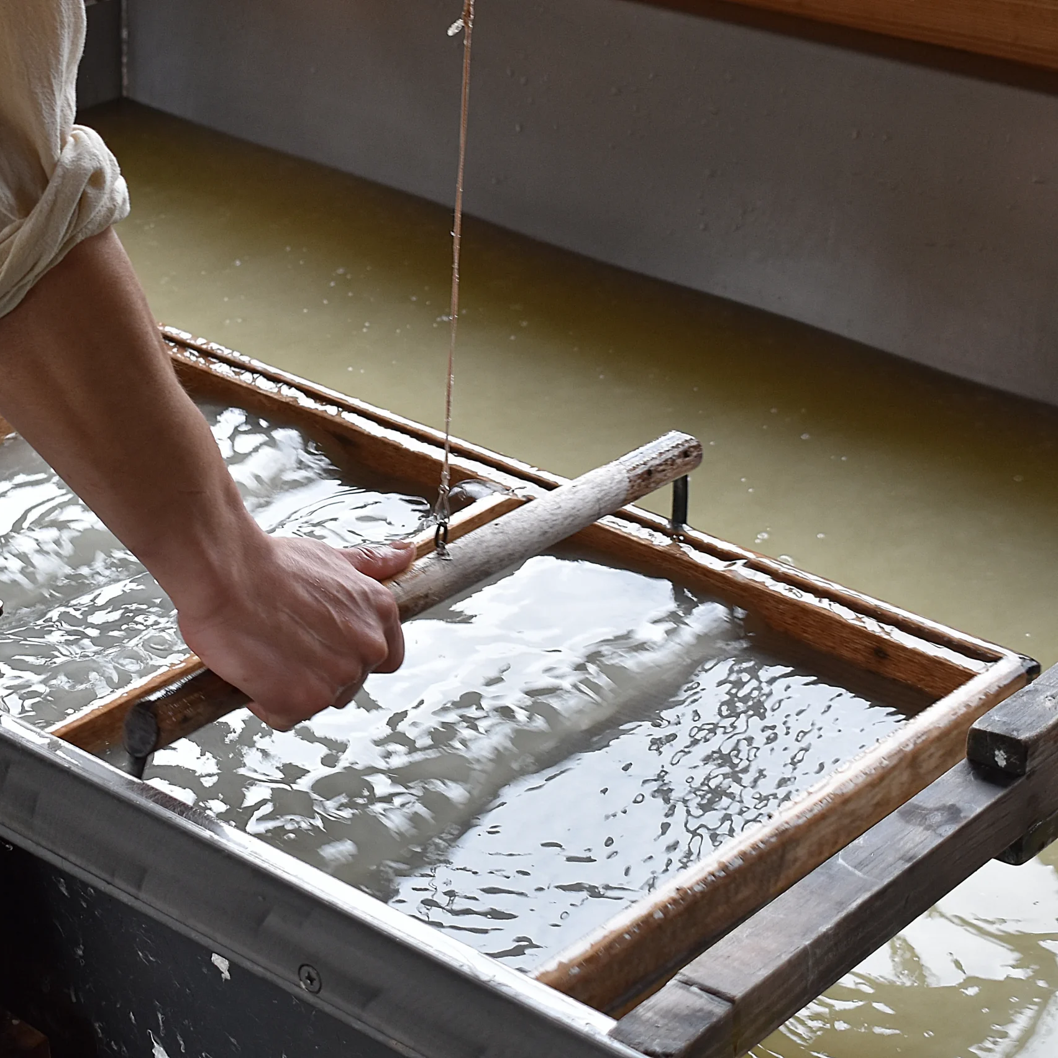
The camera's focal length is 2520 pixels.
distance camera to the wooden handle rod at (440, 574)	1.7 m
